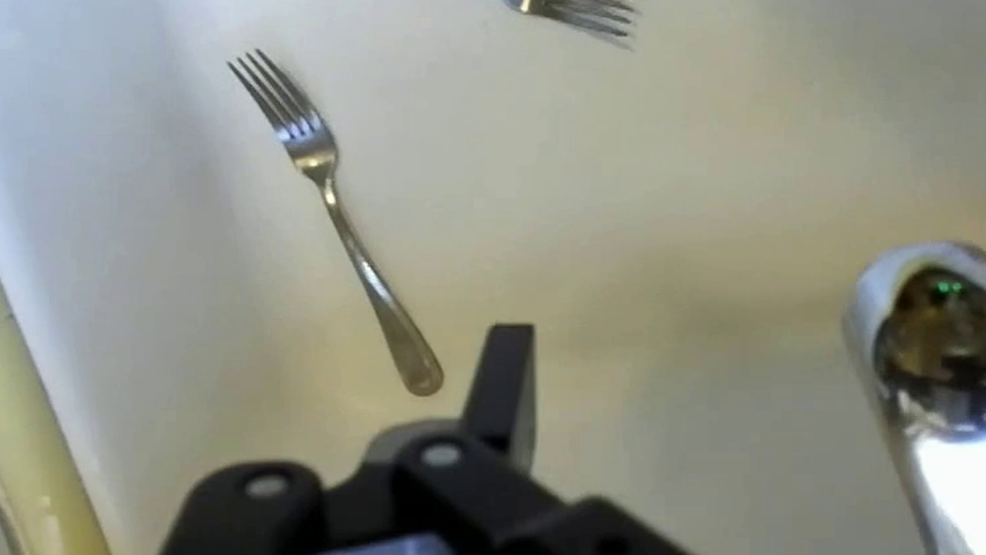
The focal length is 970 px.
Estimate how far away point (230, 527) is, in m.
0.10
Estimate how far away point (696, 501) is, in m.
0.57
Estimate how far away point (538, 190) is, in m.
0.53
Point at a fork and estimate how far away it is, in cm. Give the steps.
Pixel: (303, 133)
Edge pixels: (252, 51), (438, 386)
Size in the image = sqrt((438 - 252)^2 + (386 - 51)^2) = 383 px
Physical size ≈ 21.3 cm
Depth = focal length * physical size / size in the image = 970 * 21.3 / 383 = 53.9 cm
